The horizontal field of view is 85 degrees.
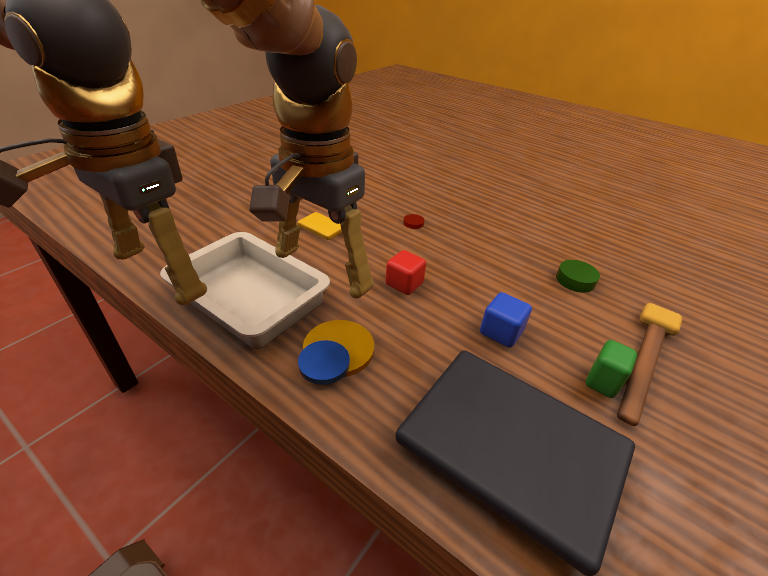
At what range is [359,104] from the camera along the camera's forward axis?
1492 mm

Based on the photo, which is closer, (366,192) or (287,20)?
(287,20)

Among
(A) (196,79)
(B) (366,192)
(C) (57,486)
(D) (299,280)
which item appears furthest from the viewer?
(A) (196,79)

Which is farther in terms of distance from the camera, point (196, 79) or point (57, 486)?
point (196, 79)

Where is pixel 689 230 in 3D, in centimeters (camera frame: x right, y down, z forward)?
(66.9, -12.6, 91.0)

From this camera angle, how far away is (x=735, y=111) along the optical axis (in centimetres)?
191.0

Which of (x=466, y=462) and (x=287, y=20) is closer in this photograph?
(x=287, y=20)

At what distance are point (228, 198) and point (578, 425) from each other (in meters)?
0.797

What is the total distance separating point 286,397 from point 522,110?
1440mm

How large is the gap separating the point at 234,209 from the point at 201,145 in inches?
15.06

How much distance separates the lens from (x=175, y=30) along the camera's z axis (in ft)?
8.364

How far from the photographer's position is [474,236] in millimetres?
844

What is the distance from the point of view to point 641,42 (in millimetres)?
1990

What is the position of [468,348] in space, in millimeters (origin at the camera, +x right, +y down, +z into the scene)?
(123, 88, 606)

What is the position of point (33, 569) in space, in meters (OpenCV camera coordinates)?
(-0.875, 0.703, 1.037)

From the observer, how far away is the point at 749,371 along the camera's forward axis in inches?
23.63

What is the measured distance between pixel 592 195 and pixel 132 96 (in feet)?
3.260

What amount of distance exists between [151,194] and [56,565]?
1.217 m

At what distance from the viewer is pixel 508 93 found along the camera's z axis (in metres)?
1.717

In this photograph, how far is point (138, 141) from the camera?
1.117 feet

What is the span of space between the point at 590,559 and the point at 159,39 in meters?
3.148

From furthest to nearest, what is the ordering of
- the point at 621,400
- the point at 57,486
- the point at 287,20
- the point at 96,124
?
1. the point at 57,486
2. the point at 621,400
3. the point at 96,124
4. the point at 287,20

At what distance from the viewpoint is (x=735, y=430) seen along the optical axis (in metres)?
0.522
